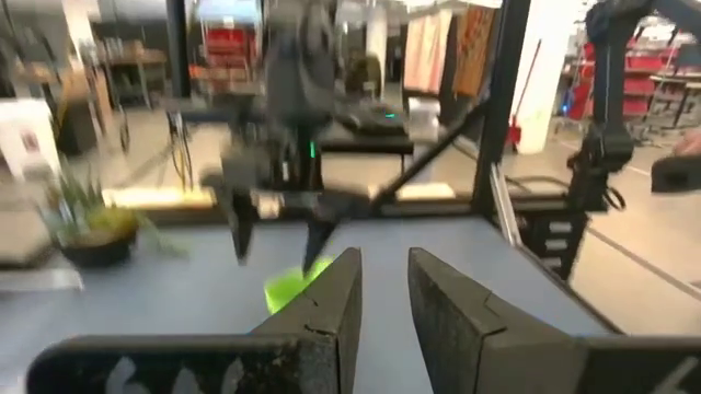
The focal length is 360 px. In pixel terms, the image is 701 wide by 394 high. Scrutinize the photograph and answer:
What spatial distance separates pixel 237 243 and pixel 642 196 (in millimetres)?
4006

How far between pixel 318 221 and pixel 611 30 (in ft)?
2.002

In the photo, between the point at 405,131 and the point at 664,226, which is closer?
the point at 405,131

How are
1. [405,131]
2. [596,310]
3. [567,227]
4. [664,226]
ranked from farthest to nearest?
[664,226] → [405,131] → [567,227] → [596,310]

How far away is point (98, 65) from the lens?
4278 millimetres

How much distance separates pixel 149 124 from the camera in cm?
499.5

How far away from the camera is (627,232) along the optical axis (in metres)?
2.566

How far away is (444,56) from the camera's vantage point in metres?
4.677

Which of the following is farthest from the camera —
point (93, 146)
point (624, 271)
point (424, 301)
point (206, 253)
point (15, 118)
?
point (93, 146)

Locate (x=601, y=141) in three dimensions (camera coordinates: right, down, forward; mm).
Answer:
(464, -109, 656)

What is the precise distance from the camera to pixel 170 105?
991mm

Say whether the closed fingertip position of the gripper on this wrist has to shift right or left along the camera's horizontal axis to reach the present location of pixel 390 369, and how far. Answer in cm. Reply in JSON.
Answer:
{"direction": "right", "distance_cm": 2.7}

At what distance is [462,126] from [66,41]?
496.7 centimetres

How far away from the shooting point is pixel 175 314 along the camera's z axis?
0.417 m

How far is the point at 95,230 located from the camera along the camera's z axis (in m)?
0.463

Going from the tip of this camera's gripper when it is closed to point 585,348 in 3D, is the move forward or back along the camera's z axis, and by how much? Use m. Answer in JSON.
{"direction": "back", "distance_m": 0.074}

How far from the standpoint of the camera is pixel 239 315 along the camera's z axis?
0.418m

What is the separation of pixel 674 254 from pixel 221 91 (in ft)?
9.364

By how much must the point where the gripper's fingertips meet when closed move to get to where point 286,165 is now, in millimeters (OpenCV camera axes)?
(-73, -51, 221)

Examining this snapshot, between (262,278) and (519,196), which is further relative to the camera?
(519,196)

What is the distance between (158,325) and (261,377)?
0.438 metres

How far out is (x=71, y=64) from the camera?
3.973m

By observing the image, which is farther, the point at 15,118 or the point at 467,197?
the point at 15,118

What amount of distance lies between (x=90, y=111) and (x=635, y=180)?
5.837m

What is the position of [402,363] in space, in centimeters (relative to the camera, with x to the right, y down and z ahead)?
(5.0, 16.8, 36.2)

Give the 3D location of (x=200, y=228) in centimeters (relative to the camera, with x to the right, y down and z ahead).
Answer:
(-26.5, 4.8, 61.4)

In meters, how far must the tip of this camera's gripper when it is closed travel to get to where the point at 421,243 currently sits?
0.496
